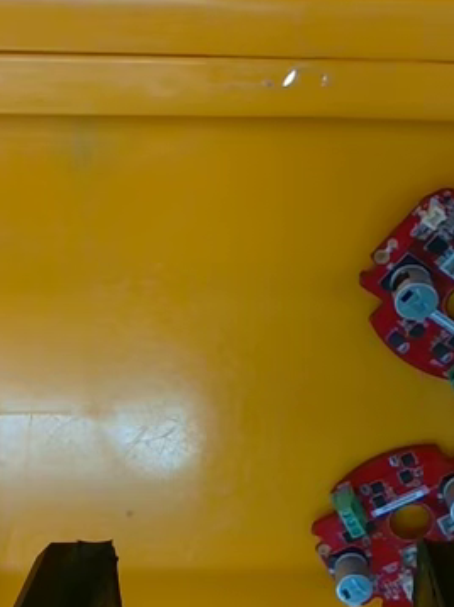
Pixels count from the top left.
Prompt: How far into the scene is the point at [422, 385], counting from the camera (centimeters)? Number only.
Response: 28.3

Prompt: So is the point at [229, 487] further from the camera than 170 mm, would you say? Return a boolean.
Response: true

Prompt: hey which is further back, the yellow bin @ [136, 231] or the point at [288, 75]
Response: yellow bin @ [136, 231]

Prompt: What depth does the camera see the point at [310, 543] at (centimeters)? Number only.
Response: 32.3

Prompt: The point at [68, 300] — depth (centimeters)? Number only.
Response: 26.6

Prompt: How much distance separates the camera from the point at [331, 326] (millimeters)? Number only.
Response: 270

